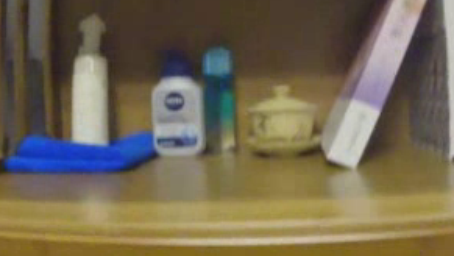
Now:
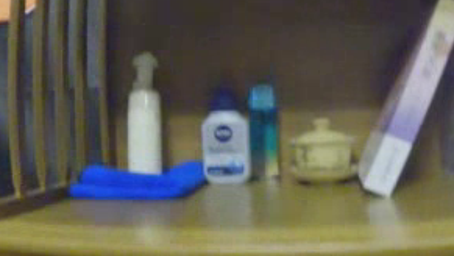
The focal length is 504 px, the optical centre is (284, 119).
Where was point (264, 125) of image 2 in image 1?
[219, 92]
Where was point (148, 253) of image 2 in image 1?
[92, 231]
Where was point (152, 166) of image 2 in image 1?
[97, 135]
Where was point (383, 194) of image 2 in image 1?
[348, 166]
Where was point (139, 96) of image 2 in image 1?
[85, 60]
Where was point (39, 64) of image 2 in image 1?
out of view
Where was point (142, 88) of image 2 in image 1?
[89, 52]
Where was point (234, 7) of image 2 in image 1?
out of view
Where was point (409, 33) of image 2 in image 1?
out of view
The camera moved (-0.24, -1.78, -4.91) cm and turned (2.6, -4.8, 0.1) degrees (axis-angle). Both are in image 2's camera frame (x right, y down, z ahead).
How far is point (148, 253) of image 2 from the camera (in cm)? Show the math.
Match in image 1: (92, 231)
Lens distortion: too large to triangulate
Estimated depth ≈ 34.3 cm
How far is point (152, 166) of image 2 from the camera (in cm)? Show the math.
Match in image 1: (97, 135)
Lens distortion: too large to triangulate
Estimated depth ≈ 64.1 cm
